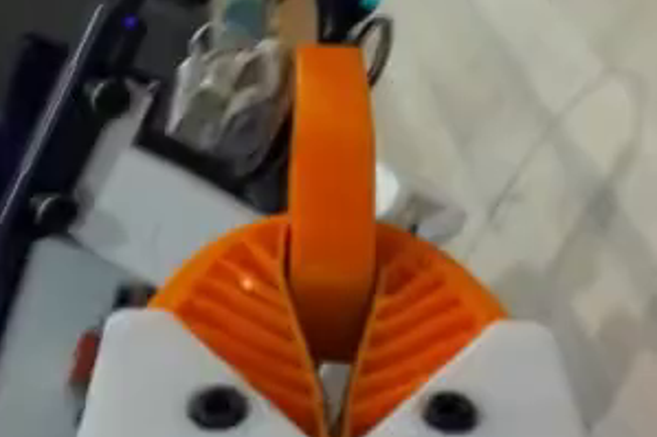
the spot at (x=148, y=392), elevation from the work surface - 11.0 in
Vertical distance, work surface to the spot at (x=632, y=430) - 0.0 in
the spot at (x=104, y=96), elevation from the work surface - 11.2 in
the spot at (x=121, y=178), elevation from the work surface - 10.4 in
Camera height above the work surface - 11.8 in
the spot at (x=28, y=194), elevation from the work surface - 11.9 in
